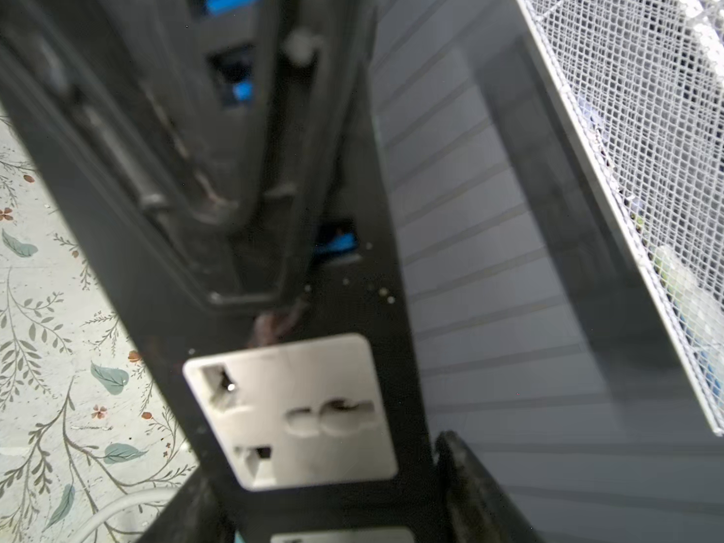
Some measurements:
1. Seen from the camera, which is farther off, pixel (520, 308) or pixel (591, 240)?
pixel (520, 308)
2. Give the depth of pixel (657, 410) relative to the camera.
37.3 cm
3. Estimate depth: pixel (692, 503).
37.0 cm
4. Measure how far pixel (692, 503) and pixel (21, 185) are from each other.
71.6 cm
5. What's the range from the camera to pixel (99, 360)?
28.3 cm
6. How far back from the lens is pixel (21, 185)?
27.7 cm
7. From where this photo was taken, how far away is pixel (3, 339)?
24.4 cm
